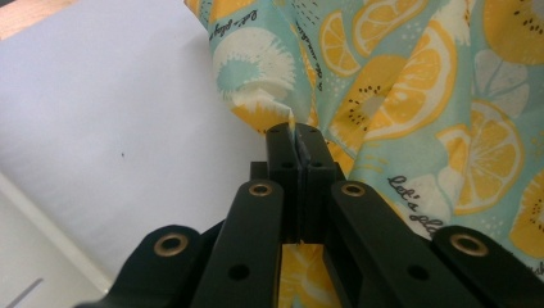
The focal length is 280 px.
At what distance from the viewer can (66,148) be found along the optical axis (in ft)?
0.548

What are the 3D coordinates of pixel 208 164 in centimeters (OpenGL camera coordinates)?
(-4.0, -0.7, -17.4)

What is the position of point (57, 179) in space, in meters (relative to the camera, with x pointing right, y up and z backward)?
(-0.123, -0.014, -0.158)

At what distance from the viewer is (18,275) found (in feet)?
0.438

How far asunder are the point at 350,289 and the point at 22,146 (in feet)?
0.644

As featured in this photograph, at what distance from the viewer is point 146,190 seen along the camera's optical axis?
162mm

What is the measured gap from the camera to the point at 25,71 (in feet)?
0.617

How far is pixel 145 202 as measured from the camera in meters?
0.159

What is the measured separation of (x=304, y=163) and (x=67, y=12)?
243 mm

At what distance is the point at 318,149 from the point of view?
95 millimetres

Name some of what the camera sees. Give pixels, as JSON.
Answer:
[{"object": "fabric", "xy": [398, 96]}]

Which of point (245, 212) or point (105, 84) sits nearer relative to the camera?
point (245, 212)

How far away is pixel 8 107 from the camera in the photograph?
6.87 inches

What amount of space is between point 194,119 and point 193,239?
0.136 m

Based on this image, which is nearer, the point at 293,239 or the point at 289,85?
the point at 293,239

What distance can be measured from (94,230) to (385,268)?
153mm

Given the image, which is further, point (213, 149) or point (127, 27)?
point (127, 27)

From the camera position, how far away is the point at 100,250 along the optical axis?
5.67 inches
